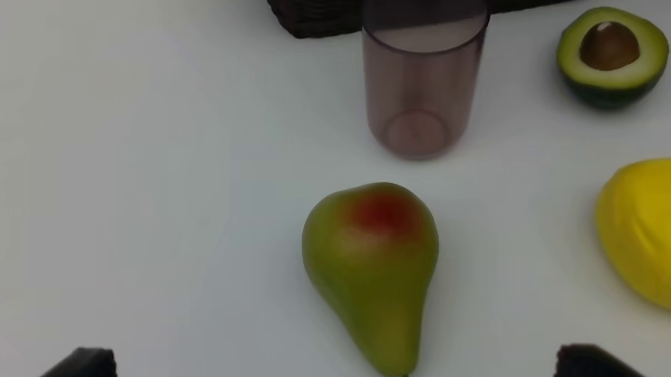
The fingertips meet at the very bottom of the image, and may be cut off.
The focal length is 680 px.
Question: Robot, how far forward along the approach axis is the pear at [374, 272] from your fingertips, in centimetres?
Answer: 19.1

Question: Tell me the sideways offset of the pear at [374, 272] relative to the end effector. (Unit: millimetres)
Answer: right: 25

